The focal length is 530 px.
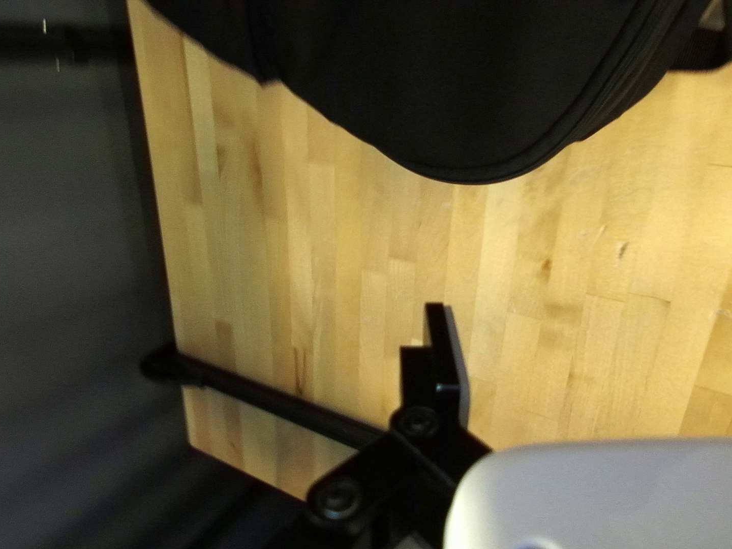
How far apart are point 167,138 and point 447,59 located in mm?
386

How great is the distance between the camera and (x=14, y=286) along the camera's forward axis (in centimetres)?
63.6

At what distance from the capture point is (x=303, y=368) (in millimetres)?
578

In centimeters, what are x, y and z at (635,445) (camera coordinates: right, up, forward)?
(4.0, -2.5, 7.8)

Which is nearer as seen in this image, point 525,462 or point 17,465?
point 525,462

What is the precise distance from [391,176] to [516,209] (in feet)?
0.354

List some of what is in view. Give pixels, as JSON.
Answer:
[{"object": "backpack", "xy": [464, 86]}]

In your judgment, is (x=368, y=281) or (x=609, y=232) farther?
(x=368, y=281)

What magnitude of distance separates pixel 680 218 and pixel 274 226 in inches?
13.81

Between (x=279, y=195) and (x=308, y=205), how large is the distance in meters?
0.034

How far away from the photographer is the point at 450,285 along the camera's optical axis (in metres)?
0.453

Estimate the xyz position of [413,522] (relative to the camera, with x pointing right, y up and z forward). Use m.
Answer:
(0.009, -0.049, 0.104)

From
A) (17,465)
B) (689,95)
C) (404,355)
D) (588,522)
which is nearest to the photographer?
(588,522)

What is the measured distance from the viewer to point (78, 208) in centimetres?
67.6

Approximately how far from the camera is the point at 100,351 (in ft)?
2.402

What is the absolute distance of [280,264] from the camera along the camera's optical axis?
0.546 meters

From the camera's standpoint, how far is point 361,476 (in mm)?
99

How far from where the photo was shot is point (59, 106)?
2.076 feet
